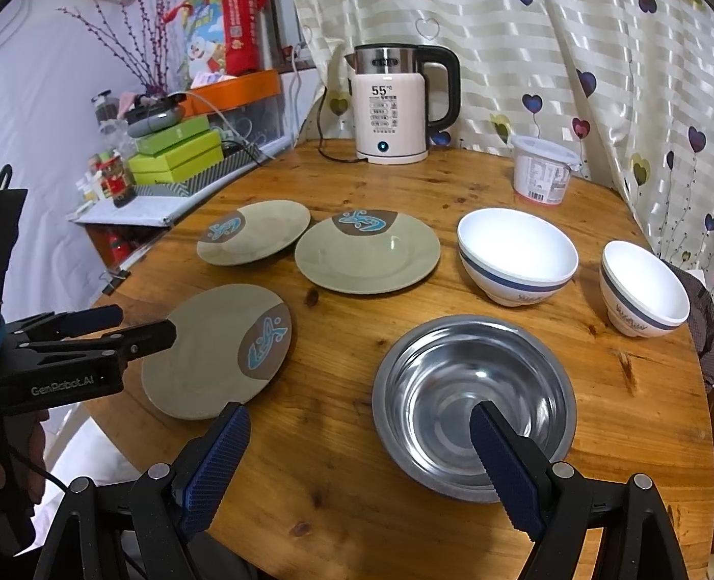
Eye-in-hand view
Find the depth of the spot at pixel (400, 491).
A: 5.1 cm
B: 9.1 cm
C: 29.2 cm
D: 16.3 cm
D

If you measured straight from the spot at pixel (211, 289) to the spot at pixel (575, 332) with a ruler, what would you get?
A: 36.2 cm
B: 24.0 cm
A

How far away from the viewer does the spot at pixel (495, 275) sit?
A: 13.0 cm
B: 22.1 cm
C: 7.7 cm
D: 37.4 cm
B

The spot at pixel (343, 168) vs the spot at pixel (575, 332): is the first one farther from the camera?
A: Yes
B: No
A

